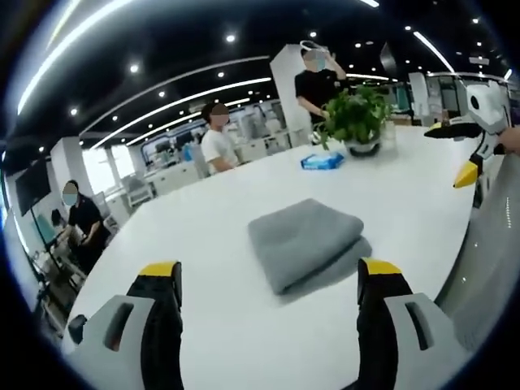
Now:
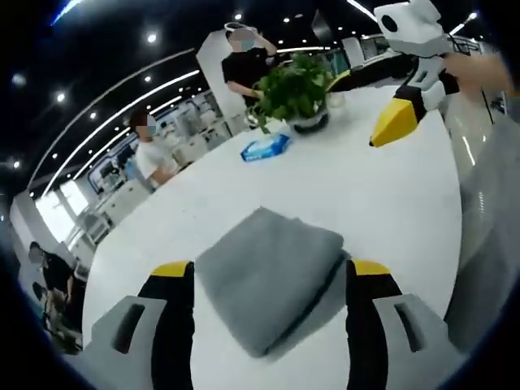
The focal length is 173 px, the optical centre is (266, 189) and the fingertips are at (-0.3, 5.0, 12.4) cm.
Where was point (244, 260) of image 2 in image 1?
[290, 226]
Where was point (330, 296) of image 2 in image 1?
[347, 260]
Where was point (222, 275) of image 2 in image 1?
[268, 234]
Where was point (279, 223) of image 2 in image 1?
[321, 209]
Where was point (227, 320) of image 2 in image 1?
[263, 263]
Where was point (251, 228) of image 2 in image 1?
[299, 210]
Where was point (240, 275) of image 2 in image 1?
[283, 234]
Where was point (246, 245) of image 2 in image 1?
[293, 219]
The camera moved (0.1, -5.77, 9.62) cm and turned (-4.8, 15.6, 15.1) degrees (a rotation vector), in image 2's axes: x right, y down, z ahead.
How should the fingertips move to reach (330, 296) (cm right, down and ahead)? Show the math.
In image 1: (347, 260)
Lens distortion: too large to triangulate
Depth ≈ 15.8 cm
Right of the camera ≈ 7.2 cm
Down from the camera ≈ 12.2 cm
From the fingertips = (right, down, depth) - fingertips = (7.2, 12.2, 15.8) - (-0.3, 5.0, 12.4) = (7.5, 7.2, 3.4) cm
Would the fingertips close on that exact spot? no
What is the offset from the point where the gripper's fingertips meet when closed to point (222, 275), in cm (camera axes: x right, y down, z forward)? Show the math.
In image 1: (268, 234)
Lens distortion: too large to triangulate
Depth ≈ 21.5 cm
Right of the camera ≈ -6.2 cm
Down from the camera ≈ 12.2 cm
From the fingertips = (right, down, depth) - fingertips = (-6.2, 12.2, 21.5) - (-0.3, 5.0, 12.4) = (-5.9, 7.2, 9.1) cm
Would the fingertips close on that exact spot? no
